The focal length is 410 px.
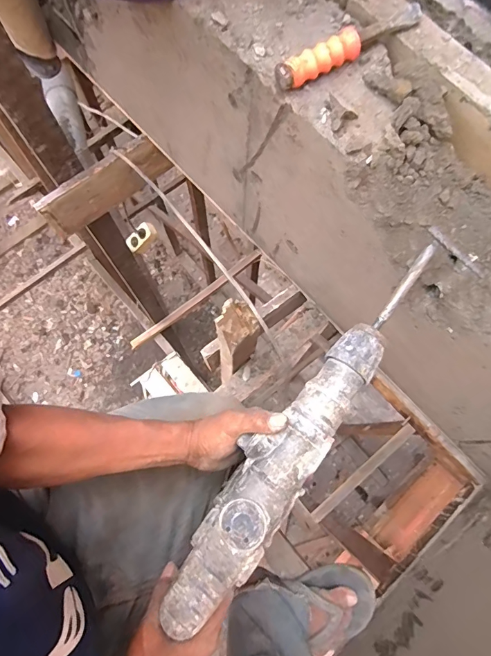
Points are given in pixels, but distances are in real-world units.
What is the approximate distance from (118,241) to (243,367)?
2.306ft

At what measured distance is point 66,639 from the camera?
0.987 ft

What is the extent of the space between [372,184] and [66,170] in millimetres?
692

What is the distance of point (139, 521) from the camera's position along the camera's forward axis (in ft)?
1.675

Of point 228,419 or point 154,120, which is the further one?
point 154,120

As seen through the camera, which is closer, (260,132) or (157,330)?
(260,132)

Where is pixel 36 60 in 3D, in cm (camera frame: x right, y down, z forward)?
(-52.2, -66.7, 98.9)

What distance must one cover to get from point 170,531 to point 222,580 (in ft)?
0.472

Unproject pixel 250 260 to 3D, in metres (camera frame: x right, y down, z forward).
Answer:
(0.024, -0.347, 2.066)

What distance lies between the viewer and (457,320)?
1.642 ft

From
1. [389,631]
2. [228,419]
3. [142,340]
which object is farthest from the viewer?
[142,340]

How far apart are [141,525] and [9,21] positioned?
102.8 centimetres

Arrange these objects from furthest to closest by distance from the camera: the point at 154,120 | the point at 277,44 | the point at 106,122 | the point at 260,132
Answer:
1. the point at 106,122
2. the point at 154,120
3. the point at 260,132
4. the point at 277,44

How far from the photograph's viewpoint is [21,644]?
23.4 centimetres

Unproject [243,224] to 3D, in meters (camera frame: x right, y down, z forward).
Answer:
(-0.004, -0.213, 0.825)

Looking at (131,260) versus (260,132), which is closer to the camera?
(260,132)

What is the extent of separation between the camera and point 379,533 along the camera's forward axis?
69.82 inches

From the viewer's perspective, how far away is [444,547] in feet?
2.269

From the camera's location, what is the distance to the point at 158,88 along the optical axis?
74.6 cm

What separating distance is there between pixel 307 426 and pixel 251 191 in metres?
0.435

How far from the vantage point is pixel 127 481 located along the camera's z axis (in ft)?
1.704

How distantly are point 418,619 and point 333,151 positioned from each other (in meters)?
0.656

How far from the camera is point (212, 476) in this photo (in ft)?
1.958
